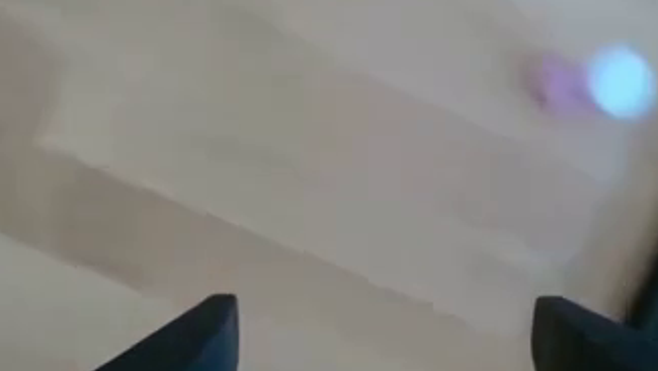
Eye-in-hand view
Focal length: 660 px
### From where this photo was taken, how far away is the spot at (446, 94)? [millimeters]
328mm.

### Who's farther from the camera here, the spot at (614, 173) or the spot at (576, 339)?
The spot at (614, 173).

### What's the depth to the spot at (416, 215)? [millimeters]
334mm.

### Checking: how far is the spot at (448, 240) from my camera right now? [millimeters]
338mm.

